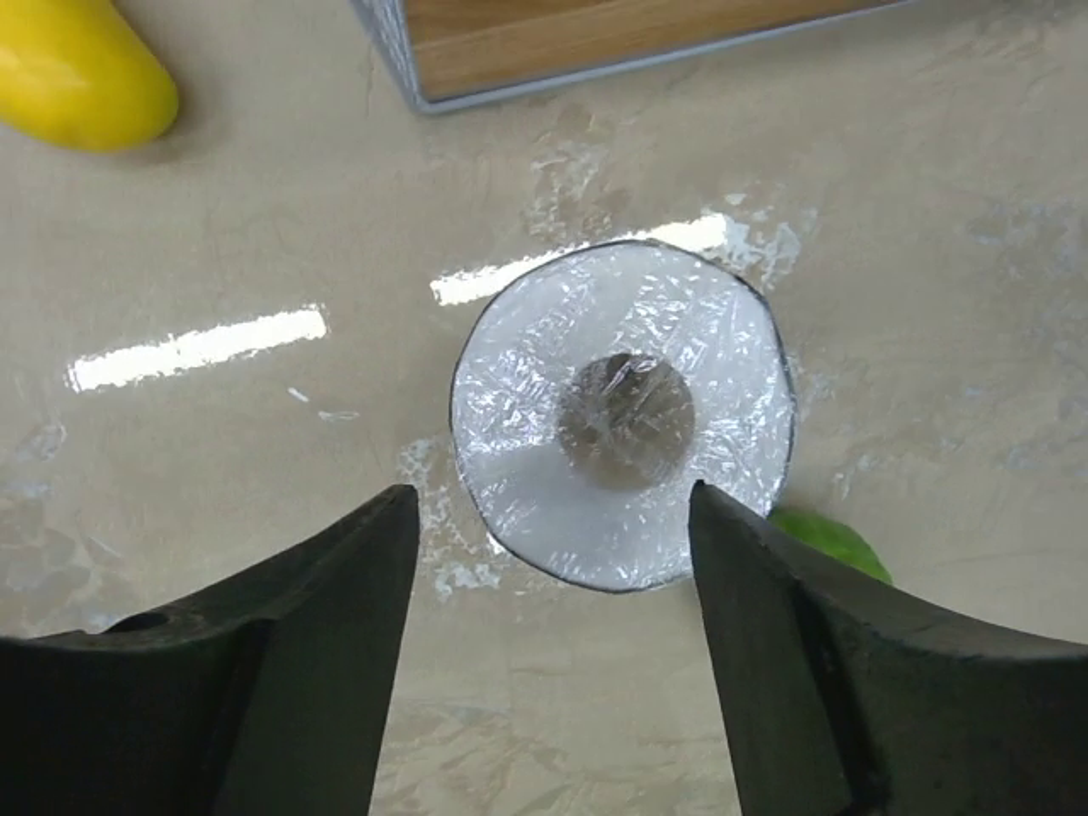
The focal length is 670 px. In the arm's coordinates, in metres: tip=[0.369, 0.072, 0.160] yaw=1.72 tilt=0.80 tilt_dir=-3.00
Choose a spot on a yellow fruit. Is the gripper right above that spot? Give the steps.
Yellow fruit: at (85, 85)
Going straight down, the gripper lands at: (551, 473)
Offset right in the image ≈ -0.163 m
Offset up in the image ≈ 0.128 m
Image right, in the arm's axes = (cos(yaw), sin(yaw)) = (cos(1.72), sin(1.72)) = (-0.149, 0.989)
Image up, in the arm's axes = (-sin(yaw), cos(yaw)) = (-0.989, -0.149)
Move = offset right * image right + offset up * image up = -0.163 * (-0.149, 0.989) + 0.128 * (-0.989, -0.149) = (-0.102, -0.180) m
New position = tip + move = (0.369, 0.072) + (-0.102, -0.180) = (0.267, -0.108) m
Length of the move = sqrt((-0.102)^2 + (-0.180)^2) = 0.207 m
Lined up (within 0.02 m)? 0.207 >= 0.02, so no
